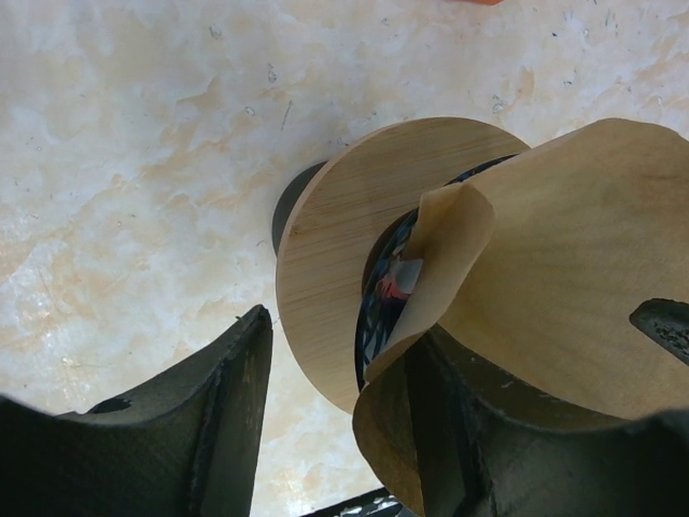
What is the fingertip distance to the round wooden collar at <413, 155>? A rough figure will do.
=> 6 centimetres
